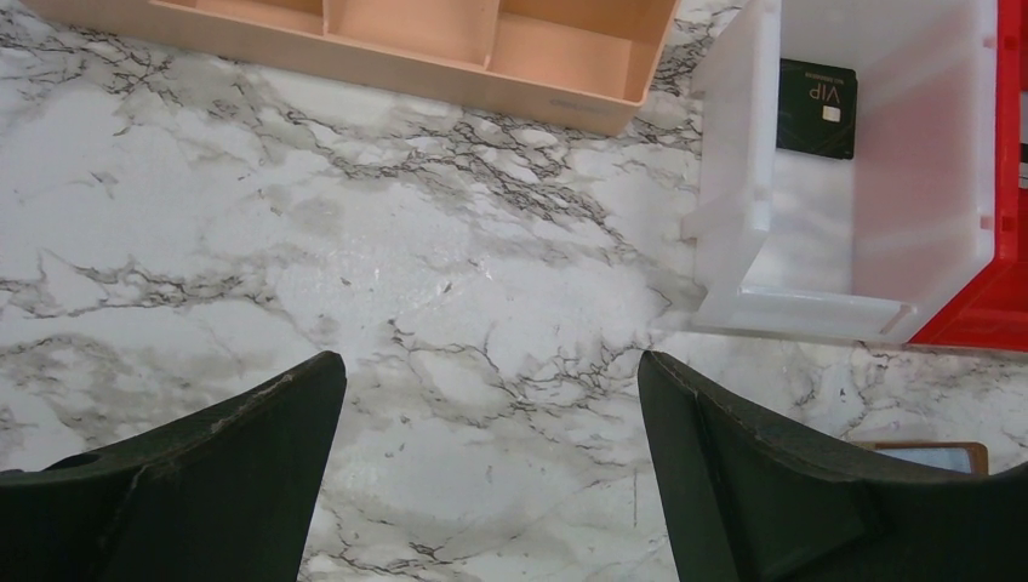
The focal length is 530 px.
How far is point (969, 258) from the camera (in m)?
0.240
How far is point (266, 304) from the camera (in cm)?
28.0
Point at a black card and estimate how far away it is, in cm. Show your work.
Pixel: (816, 109)
Endpoints: (815, 154), (819, 65)
Apparent size = √((819 - 815)² + (154 - 65)²) = 89 px
Actual size ≈ 5.6 cm
Depth = focal length × actual size / apparent size = 530 × 5.6 / 89 = 33.3 cm
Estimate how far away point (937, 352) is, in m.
0.319
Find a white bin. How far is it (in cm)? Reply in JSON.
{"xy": [741, 182], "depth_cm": 23.8}
